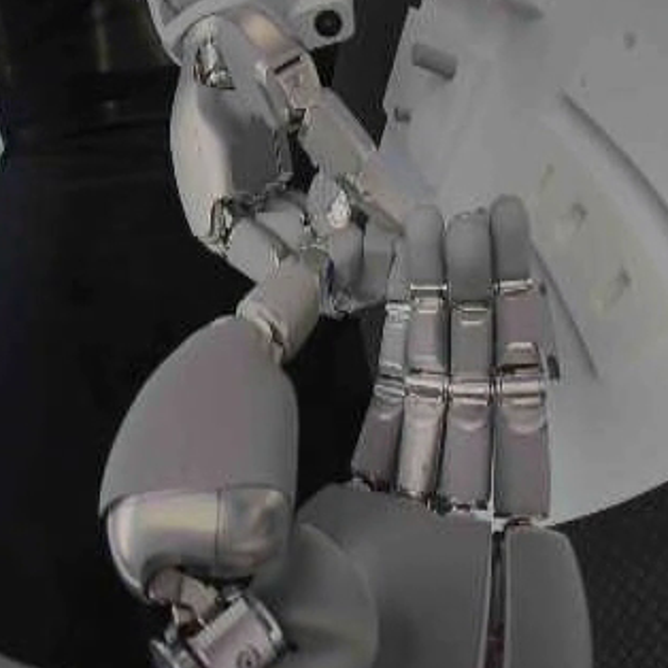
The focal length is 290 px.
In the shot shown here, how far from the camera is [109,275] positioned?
78.8 centimetres

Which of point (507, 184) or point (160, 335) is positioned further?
point (160, 335)

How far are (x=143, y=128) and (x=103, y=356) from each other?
3.785 feet

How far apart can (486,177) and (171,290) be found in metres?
0.889

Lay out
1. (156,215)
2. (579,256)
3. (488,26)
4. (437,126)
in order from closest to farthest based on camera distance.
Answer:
(579,256), (488,26), (437,126), (156,215)

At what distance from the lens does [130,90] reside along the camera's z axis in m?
1.107

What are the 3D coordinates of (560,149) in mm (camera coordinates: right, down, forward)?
(125, -80, 118)

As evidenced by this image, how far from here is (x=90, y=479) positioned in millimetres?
518

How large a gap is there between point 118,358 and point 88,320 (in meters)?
0.176

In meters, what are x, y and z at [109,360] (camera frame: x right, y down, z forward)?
(-0.627, 0.065, 0.666)

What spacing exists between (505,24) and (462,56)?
4.2cm

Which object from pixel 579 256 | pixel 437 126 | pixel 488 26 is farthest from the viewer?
pixel 437 126

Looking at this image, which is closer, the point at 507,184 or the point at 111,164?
the point at 507,184

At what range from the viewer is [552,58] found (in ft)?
0.367

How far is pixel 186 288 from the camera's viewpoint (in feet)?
2.738

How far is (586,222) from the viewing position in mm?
109

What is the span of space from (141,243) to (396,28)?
96.1 centimetres

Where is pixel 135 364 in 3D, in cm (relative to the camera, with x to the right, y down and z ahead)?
(-54.4, 7.2, 68.3)

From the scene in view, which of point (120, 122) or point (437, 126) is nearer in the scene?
point (437, 126)

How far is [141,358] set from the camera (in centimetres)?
69.6

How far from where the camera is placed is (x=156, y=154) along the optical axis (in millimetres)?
1127

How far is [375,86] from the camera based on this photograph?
0.386 metres

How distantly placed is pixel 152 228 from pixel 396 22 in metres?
0.976
